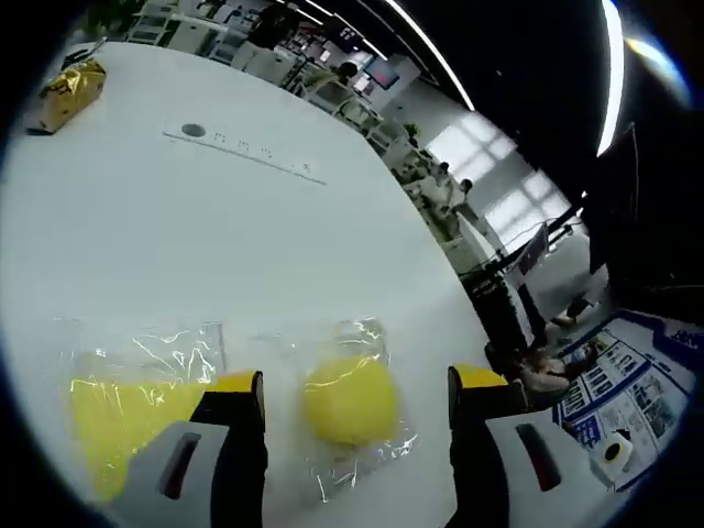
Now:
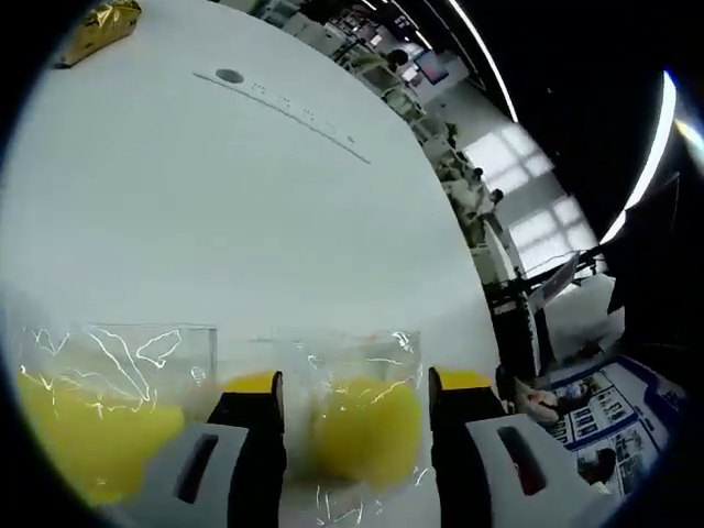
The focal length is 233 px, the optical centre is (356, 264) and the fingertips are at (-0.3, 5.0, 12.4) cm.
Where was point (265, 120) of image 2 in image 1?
[230, 167]
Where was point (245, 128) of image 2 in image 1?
[215, 177]
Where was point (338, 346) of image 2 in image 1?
[324, 338]
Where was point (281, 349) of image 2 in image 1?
[273, 344]
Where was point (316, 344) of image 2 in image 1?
[301, 339]
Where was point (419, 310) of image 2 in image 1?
[400, 303]
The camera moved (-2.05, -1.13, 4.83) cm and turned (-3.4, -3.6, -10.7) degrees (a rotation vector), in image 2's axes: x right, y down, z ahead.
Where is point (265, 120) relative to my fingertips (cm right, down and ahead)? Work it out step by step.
In image 1: (230, 167)
Lens distortion: too large to triangulate
Depth by eye ≈ 20.7 cm
Right of the camera ≈ -10.0 cm
Down from the camera ≈ -15.9 cm
Offset = (right, down, depth) − fingertips = (-10.0, -15.9, 20.7) − (-0.3, 5.0, 12.4) = (-9.7, -20.9, 8.3) cm
Between the fingers? no
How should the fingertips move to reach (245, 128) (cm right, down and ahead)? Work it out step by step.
In image 1: (215, 177)
Lens distortion: too large to triangulate
Depth by eye ≈ 18.1 cm
Right of the camera ≈ -10.8 cm
Down from the camera ≈ -13.4 cm
Offset = (right, down, depth) − fingertips = (-10.8, -13.4, 18.1) − (-0.3, 5.0, 12.4) = (-10.5, -18.4, 5.7) cm
Between the fingers? no
